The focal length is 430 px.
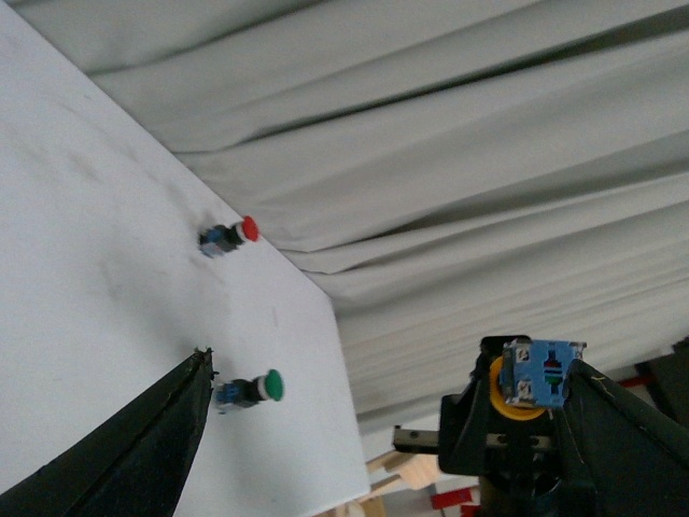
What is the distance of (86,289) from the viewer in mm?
372

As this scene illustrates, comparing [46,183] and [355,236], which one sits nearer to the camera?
[46,183]

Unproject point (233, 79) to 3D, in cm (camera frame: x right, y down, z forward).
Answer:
(-12.2, -20.2, 46.6)

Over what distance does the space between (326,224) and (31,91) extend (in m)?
0.478

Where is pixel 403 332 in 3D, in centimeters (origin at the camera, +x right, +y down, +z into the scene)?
(15.9, 18.7, 117.9)

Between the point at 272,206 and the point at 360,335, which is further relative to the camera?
the point at 360,335

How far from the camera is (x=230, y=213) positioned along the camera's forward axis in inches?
27.89

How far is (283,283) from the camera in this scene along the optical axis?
841 millimetres

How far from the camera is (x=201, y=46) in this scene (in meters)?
0.438

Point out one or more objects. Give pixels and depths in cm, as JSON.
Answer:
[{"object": "red-capped switch", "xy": [230, 235], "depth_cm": 57.9}]

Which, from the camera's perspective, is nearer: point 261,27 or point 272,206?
point 261,27

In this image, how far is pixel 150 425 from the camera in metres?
0.074

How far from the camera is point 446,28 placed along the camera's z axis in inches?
17.62

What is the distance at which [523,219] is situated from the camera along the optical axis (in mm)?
858

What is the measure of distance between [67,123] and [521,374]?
1.490 feet

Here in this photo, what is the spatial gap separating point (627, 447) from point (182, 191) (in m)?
0.595

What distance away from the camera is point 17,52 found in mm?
385

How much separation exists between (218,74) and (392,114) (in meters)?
0.222
